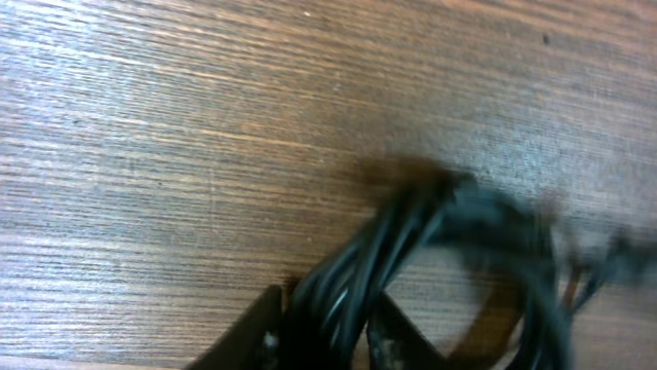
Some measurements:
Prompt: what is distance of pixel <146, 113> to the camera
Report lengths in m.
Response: 0.087 metres.

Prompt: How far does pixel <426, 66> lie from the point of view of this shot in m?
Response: 0.097 metres.

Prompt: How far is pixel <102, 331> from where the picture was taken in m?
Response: 0.096 metres.

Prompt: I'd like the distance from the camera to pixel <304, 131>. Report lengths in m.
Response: 0.095 metres.

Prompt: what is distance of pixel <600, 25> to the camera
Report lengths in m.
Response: 0.103 metres.

